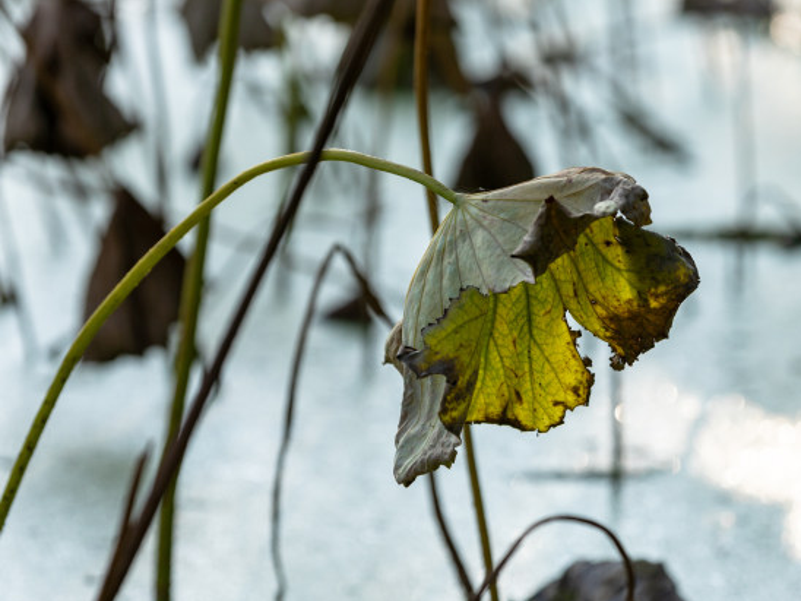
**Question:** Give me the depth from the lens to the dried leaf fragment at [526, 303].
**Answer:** 1.41 metres

